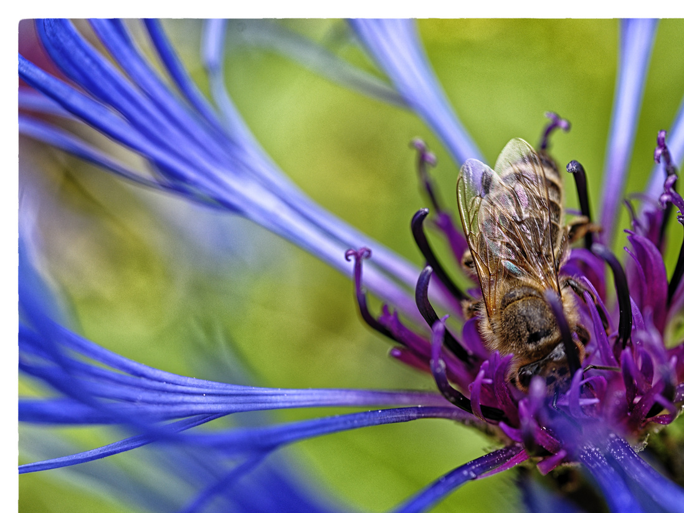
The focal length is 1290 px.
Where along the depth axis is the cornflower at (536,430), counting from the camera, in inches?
2.5 inches

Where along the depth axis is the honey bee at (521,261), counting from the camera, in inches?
2.4 inches

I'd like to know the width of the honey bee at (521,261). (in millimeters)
5 millimeters

